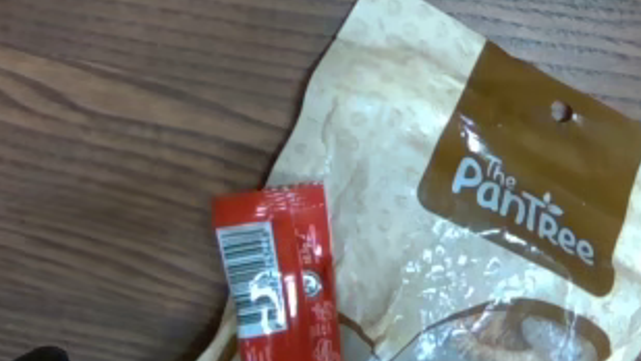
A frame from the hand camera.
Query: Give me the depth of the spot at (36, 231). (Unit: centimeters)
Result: 23.0cm
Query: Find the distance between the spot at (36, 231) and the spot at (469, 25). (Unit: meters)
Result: 0.156m
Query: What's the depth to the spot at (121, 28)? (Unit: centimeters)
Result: 22.5cm
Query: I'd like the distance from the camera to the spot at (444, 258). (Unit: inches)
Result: 7.9in
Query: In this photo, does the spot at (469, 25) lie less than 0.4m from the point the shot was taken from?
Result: yep
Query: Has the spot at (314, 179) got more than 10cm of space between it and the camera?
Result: yep
